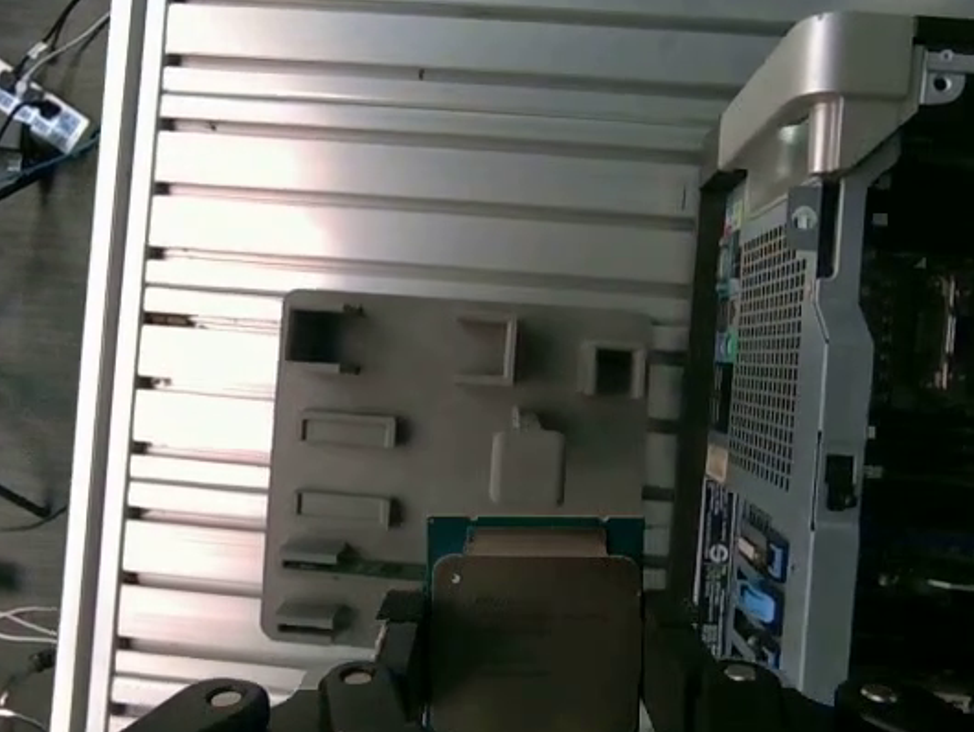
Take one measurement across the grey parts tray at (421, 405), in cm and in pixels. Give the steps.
Actual size ≈ 21.5 cm
Edge pixels: (273, 463), (639, 488)
Apparent size = √((639 - 273)² + (488 - 463)²) = 367 px
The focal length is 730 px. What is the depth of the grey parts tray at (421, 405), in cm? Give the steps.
Depth = focal length × actual size / apparent size = 730 × 21.5 / 367 = 42.8 cm
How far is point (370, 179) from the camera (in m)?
0.44
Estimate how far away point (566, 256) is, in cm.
43.0
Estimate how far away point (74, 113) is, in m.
1.28
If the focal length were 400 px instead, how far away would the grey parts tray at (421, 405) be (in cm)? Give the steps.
Depth = focal length × actual size / apparent size = 400 × 21.5 / 367 = 23.4 cm
